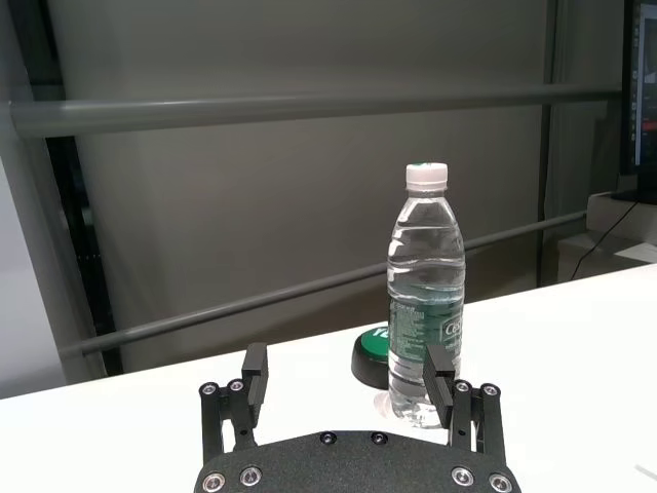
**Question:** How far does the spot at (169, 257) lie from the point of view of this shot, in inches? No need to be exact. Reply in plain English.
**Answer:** From the lens, the spot at (169, 257) is about 33 in away.

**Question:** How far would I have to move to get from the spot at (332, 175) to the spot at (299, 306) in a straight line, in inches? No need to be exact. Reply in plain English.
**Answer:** As the crow flies, the spot at (332, 175) to the spot at (299, 306) is 13 in.

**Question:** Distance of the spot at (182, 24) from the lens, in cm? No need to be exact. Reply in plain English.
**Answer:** The spot at (182, 24) sits 76 cm from the camera.

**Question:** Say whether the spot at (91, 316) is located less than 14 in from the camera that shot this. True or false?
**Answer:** False.

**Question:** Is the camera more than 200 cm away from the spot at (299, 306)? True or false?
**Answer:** False.

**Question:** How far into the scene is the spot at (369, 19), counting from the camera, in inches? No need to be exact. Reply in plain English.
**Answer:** The spot at (369, 19) sits 36 in from the camera.

